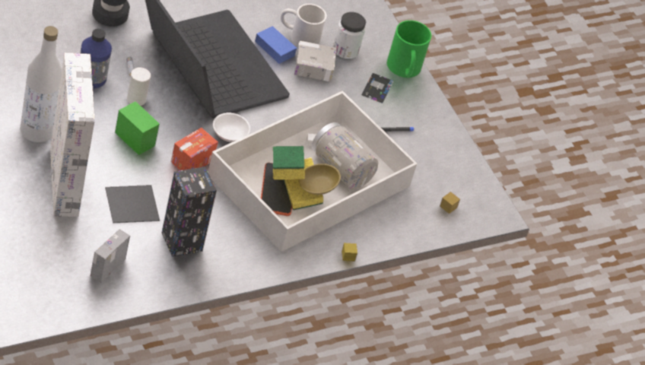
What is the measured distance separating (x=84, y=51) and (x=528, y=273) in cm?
163.3

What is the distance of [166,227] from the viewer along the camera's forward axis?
4.762 m

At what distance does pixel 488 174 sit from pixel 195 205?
0.789 meters

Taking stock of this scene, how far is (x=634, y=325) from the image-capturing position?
603.1 cm

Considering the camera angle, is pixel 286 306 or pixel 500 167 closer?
pixel 286 306

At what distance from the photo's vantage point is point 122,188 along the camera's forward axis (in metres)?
4.866

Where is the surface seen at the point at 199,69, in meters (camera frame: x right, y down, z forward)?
(-0.270, -0.248, 4.942)

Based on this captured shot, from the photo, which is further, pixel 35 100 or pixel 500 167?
pixel 500 167

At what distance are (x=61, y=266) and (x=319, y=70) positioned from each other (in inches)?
33.80

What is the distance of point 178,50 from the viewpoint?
16.579ft

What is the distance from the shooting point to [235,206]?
16.065ft

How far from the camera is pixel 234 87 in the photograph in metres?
5.131

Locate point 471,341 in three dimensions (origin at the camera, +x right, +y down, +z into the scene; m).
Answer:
(0.391, 0.417, 5.883)

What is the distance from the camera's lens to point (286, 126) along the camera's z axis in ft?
16.488

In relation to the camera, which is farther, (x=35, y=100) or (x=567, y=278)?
(x=567, y=278)

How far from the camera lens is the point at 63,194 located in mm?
4730

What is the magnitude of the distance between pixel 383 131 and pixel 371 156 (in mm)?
99
